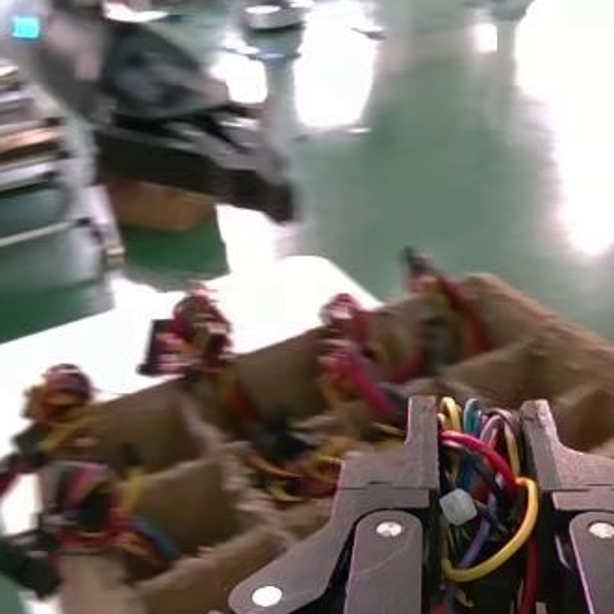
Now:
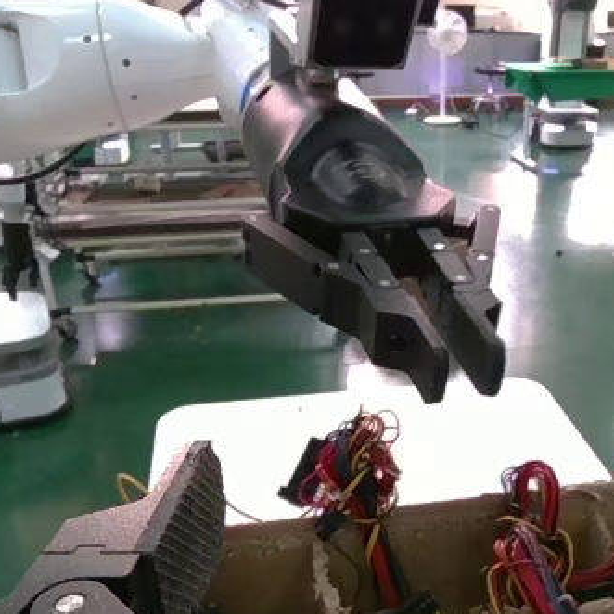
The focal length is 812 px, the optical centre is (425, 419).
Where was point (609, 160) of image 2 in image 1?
[323, 36]
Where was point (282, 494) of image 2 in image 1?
[142, 370]
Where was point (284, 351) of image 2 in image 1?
[45, 290]
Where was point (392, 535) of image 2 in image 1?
[241, 376]
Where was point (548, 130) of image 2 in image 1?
[261, 13]
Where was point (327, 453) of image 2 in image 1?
[171, 325]
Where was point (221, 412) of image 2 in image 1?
[23, 346]
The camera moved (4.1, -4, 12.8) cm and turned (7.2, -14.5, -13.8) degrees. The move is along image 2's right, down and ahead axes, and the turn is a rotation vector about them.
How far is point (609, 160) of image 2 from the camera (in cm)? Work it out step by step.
Same point in image 1: (323, 36)
Lens distortion: small
Without the rotation = (323, 36) rotated by (-7.2, 14.5, 13.8) degrees = (607, 161)
Disparity in x = 607 − 609 = -2 px, too small to triangulate
Estimated depth ≈ 598.9 cm
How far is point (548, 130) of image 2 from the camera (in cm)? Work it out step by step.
Same point in image 1: (261, 13)
Lens distortion: small
Without the rotation = (261, 13) rotated by (-7.2, 14.5, 13.8) degrees = (554, 133)
Disparity in x = 554 − 548 = 6 px, too small to triangulate
Estimated depth ≈ 631.5 cm
